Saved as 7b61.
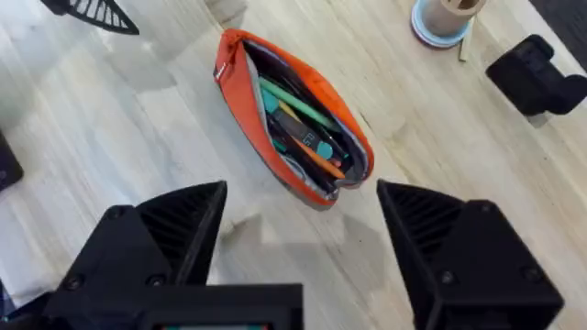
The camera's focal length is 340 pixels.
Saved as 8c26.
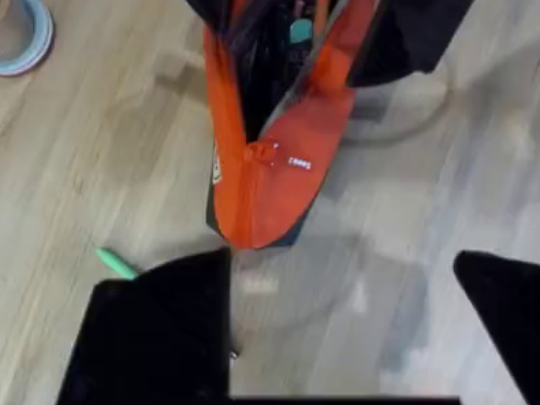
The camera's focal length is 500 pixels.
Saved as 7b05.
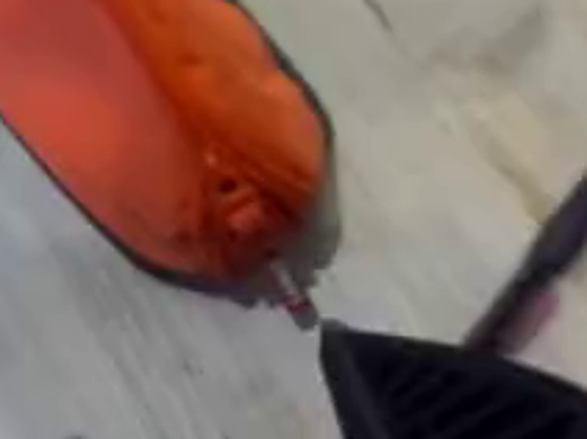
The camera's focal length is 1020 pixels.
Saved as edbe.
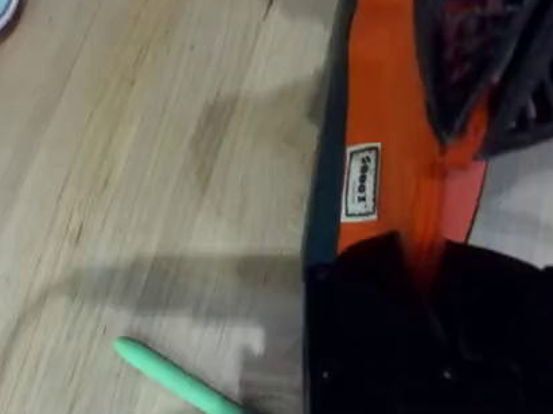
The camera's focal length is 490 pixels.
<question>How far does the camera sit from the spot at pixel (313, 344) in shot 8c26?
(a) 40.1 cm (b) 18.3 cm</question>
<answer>(a) 40.1 cm</answer>
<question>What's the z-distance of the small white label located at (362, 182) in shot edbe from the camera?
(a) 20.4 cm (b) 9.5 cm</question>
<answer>(a) 20.4 cm</answer>
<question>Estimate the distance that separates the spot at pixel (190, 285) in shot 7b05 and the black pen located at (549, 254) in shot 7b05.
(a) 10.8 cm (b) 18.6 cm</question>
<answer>(a) 10.8 cm</answer>
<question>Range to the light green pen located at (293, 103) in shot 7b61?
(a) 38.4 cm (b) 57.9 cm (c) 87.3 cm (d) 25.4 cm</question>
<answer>(a) 38.4 cm</answer>
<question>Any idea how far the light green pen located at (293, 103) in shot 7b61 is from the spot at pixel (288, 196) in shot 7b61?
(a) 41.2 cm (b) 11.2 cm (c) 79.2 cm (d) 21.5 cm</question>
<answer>(b) 11.2 cm</answer>
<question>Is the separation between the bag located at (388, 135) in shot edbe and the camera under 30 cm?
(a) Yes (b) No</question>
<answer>(a) Yes</answer>
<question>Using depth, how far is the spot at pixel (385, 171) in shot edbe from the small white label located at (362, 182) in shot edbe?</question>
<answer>1.3 cm</answer>
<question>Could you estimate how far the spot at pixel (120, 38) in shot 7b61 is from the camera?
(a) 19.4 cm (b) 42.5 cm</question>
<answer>(b) 42.5 cm</answer>
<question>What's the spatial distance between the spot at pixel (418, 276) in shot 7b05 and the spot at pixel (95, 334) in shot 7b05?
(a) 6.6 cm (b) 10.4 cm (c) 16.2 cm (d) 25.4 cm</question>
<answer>(b) 10.4 cm</answer>
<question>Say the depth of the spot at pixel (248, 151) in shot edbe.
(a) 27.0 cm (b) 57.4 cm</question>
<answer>(a) 27.0 cm</answer>
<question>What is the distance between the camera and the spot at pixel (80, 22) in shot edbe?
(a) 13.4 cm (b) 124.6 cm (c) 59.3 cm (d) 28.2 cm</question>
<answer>(d) 28.2 cm</answer>
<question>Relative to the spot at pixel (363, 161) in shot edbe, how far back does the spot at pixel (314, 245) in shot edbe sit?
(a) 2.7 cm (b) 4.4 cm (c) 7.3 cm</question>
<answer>(b) 4.4 cm</answer>
